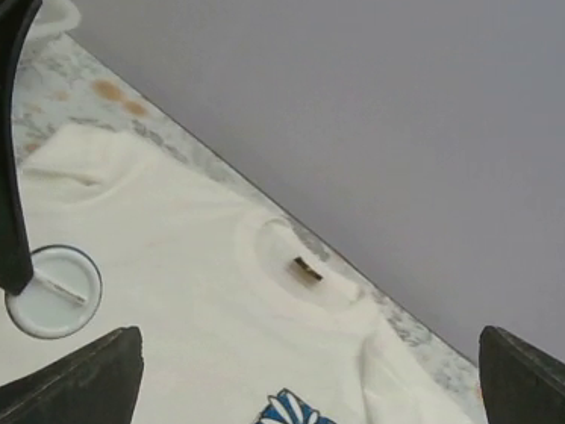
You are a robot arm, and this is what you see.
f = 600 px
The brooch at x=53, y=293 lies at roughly 26.8 cm from the camera.
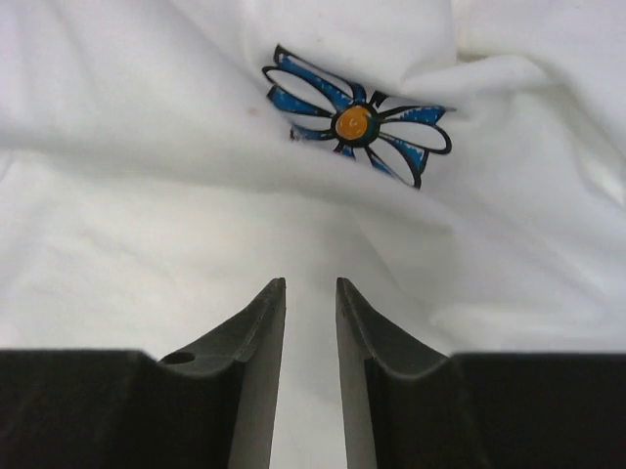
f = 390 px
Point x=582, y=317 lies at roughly 15.6 cm from the camera.
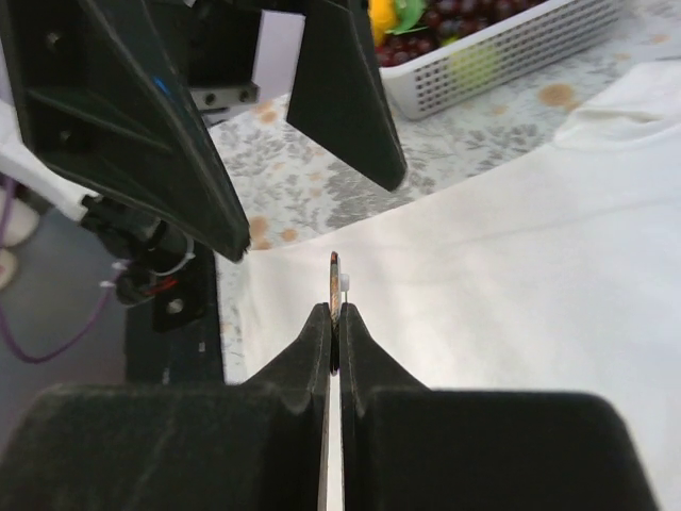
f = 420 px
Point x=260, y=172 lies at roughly 59.2 cm from the camera.
